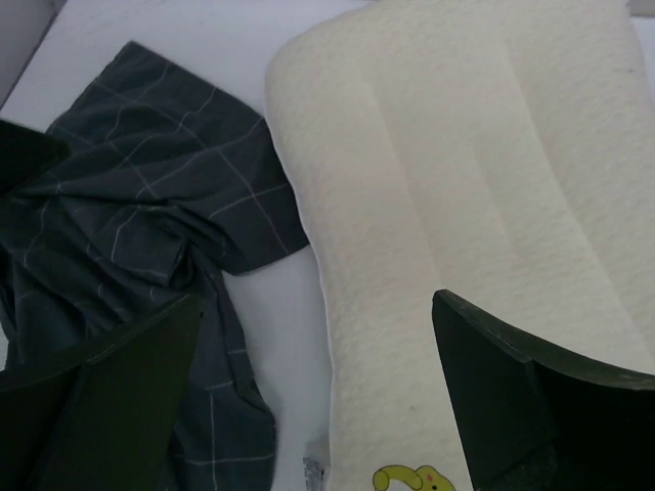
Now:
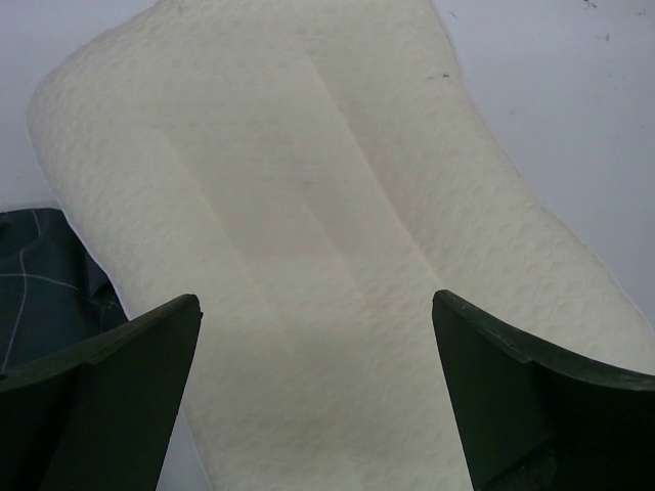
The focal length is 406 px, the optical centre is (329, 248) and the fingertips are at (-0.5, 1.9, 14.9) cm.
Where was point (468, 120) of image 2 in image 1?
[645, 108]
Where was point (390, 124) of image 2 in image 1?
[567, 105]
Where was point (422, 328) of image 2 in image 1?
[564, 276]
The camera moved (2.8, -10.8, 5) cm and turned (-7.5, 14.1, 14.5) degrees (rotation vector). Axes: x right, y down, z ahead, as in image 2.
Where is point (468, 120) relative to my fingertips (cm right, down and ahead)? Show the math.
Match in image 1: (645, 108)
Lens distortion: small
Corrected for the turn = (645, 108) rotated by (7.5, -14.1, -14.5) degrees = (477, 10)
Shift in y = 10 - 120 = -110 px
Pixels from centre = 10 - 248 = -238 px
Depth = (focal length × move down - pixels from centre × move ahead) / shift = (406 × (-10.8) - (-238) × 5) / (-110) = (-4384.8 - (-1190)) / (-110) = -3194.8 / (-110) = 29.0 cm
Right of the camera = (x - centre x) × depth / focal length = (468 - 329) × 29.0 / 406 = 9.9 cm
Down from the camera = (y - centre y) × depth / focal length = (120 - 248) × 29.0 / 406 = -9.1 cm
Offset = (right, down, depth) - fingertips = (9.9, -9.1, 29.0) - (-0.5, 1.9, 14.9) = (10.4, -11.0, 14.1) cm
Would the fingertips close on that exact spot? no
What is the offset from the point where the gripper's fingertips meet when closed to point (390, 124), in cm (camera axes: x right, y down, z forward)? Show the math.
Match in image 1: (567, 105)
Lens distortion: small
Corrected for the turn = (567, 105) rotated by (7.5, -14.1, -14.5) degrees = (412, 17)
Shift in y = 17 - 124 = -107 px
Pixels from centre = 17 - 248 = -231 px
Depth = (focal length × move down - pixels from centre × move ahead) / shift = (406 × (-10.8) - (-231) × 5) / (-107) = (-4384.8 - (-1155)) / (-107) = -3229.8 / (-107) = 30.2 cm
Right of the camera = (x - centre x) × depth / focal length = (390 - 329) × 30.2 / 406 = 4.5 cm
Down from the camera = (y - centre y) × depth / focal length = (124 - 248) × 30.2 / 406 = -9.2 cm
Offset = (right, down, depth) - fingertips = (4.5, -9.2, 30.2) - (-0.5, 1.9, 14.9) = (5.0, -11.1, 15.3) cm
Would the fingertips close on that exact spot? no
